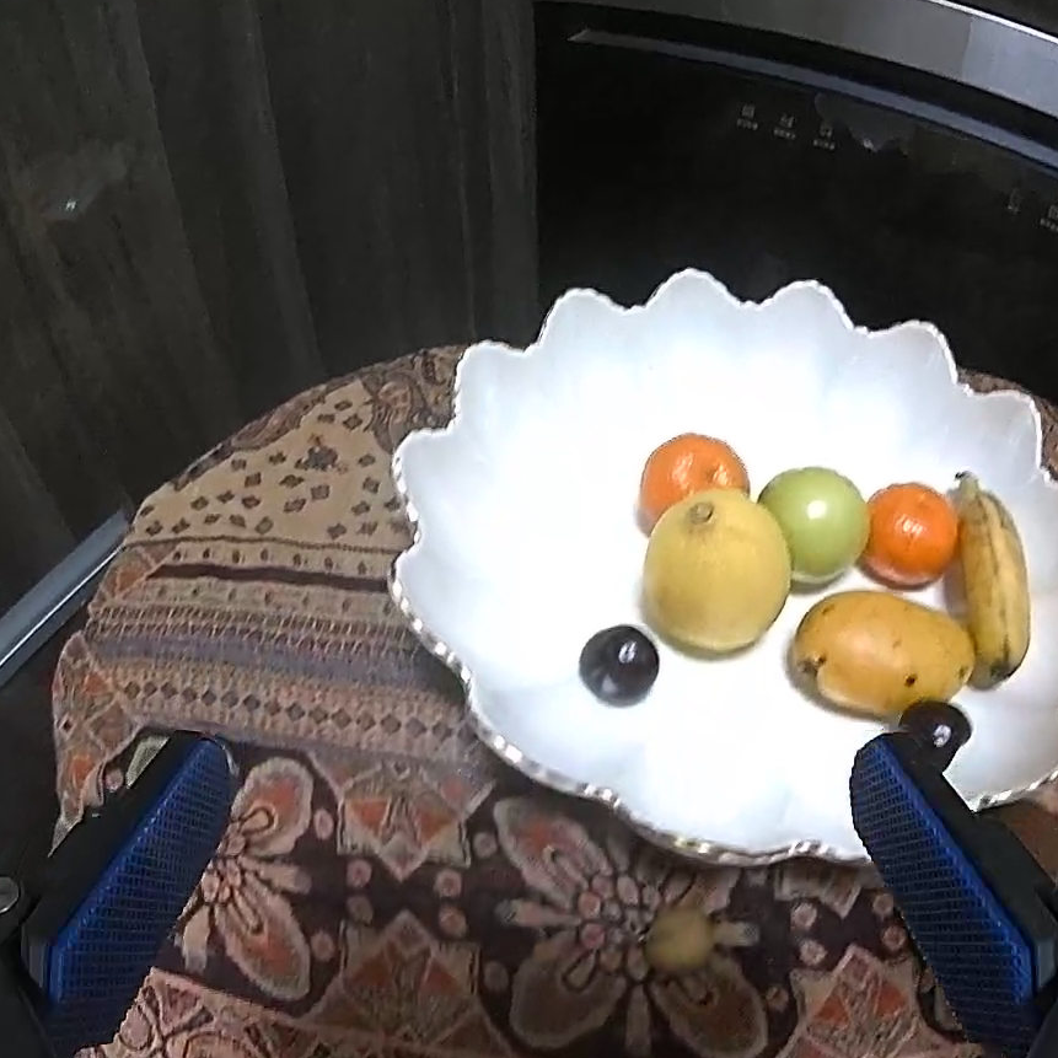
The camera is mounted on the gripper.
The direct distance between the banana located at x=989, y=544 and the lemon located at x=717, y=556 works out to 12.5 centimetres.
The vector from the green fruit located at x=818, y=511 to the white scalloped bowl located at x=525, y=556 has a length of 11.9 centimetres.
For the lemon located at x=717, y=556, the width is 5.3 centimetres.
